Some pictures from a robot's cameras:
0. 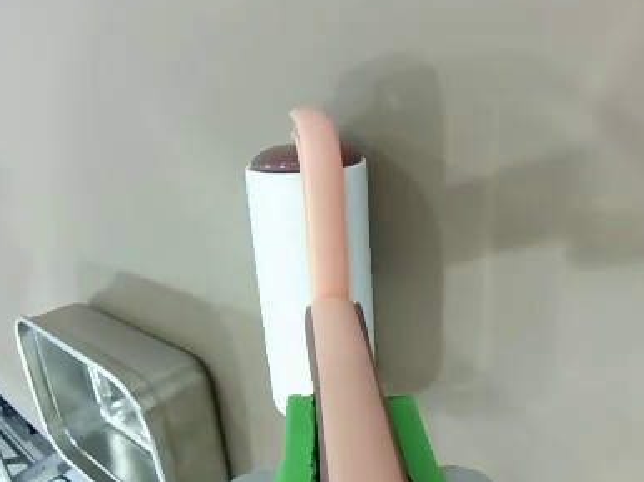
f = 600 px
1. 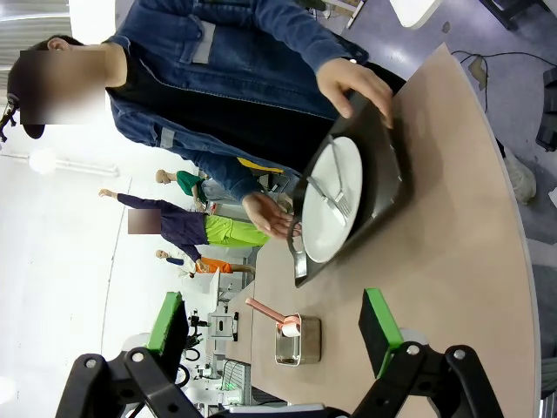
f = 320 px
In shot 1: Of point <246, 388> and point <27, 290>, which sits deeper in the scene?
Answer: Point <27, 290>.
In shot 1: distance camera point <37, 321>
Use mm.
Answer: 3534mm.
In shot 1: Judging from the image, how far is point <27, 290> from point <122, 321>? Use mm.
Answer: 1637mm.
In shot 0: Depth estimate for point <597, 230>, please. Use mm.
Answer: 180mm.
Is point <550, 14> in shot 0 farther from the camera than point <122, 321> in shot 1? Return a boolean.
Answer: False
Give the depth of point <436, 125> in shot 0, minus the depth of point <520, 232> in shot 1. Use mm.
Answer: -68mm.
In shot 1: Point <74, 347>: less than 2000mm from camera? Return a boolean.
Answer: False
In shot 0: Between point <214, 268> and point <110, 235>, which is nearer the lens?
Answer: Point <214, 268>.
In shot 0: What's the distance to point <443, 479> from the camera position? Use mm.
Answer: 114mm.
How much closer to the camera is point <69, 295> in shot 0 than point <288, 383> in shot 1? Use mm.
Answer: 354mm.
